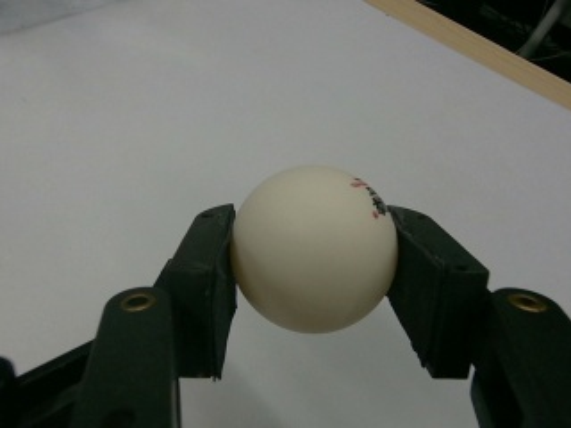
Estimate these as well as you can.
From this vantage point, how far off is the surface at (325, 25)? [m] Answer: approximately 0.330 meters
depth from camera for the surface at (513, 243)
[m] Answer: approximately 0.217 meters
Quick one: how much further out is the surface at (75, 280) than the white ping-pong ball at (313, 246)? [m] Answer: approximately 0.097 meters
What distance separates the surface at (466, 355) from the camera? [m] Answer: approximately 0.073 meters
